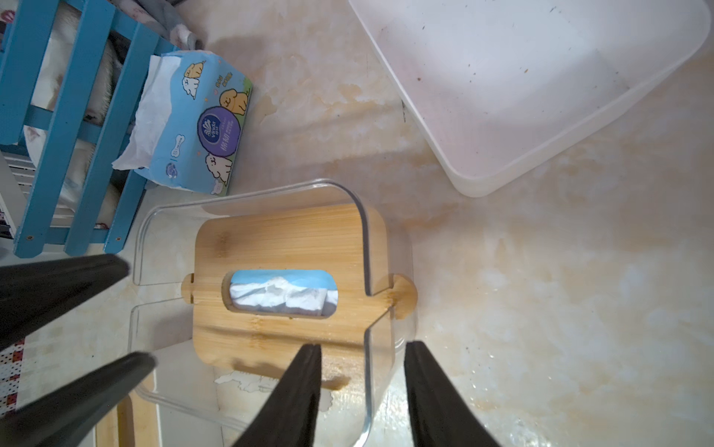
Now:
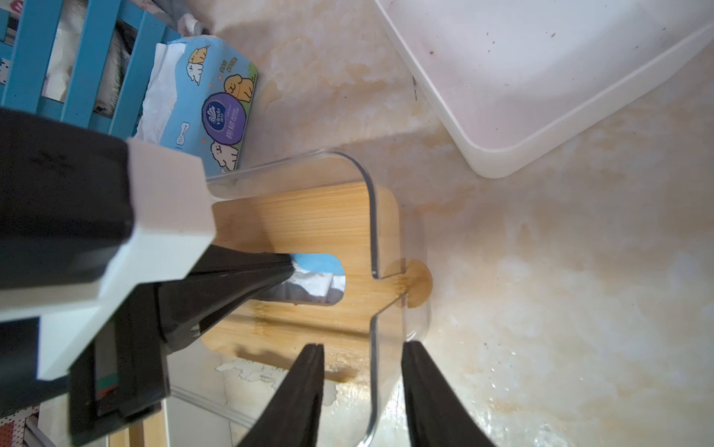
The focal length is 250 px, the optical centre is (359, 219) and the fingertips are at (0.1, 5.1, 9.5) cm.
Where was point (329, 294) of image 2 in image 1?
[324, 308]
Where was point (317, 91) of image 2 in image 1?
[310, 108]
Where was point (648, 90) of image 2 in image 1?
[605, 125]
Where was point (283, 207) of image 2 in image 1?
[276, 225]
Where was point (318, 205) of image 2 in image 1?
[311, 224]
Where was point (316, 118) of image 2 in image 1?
[309, 134]
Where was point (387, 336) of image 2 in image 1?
[378, 346]
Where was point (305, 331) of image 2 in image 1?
[301, 340]
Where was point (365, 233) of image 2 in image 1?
[357, 251]
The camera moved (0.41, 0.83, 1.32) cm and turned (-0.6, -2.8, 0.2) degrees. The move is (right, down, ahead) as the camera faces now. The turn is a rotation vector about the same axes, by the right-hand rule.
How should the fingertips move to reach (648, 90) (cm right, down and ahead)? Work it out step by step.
Same point in image 1: (605, 125)
Lens distortion: small
Corrected for the turn = (605, 125) rotated by (0.6, 2.8, -0.2) degrees = (631, 116)
Disparity in y = 116 − 90 = 26 px
Pixels from centre = 116 − 219 = -103 px
Depth = (focal length × move down − pixels from centre × move ahead) / disparity = (250 × 0.83 − (-103) × 1.32) / 26 = (207.5 − (-135.96)) / 26 = 343.46 / 26 = 13.2 cm
Right of the camera ≈ 15.3 cm
Down from the camera ≈ -6.4 cm
Offset = (right, down, depth) − fingertips = (15.3, -6.4, 13.2) − (0.1, 5.1, 9.5) = (15.2, -11.5, 3.7) cm
Is that point where the fingertips would close? no
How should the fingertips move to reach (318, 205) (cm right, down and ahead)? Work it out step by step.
Same point in image 1: (311, 224)
Lens distortion: small, but non-square pixels can throw off triangulation
Depth ≈ 15.6 cm
Right of the camera = (x − centre x) × depth / focal length = (318 − 359) × 15.6 / 250 = -2.6 cm
Down from the camera = (y − centre y) × depth / focal length = (205 − 219) × 15.6 / 250 = -0.9 cm
Offset = (right, down, depth) − fingertips = (-2.6, -0.9, 15.6) − (0.1, 5.1, 9.5) = (-2.7, -6.0, 6.1) cm
Is that point where the fingertips would close? no
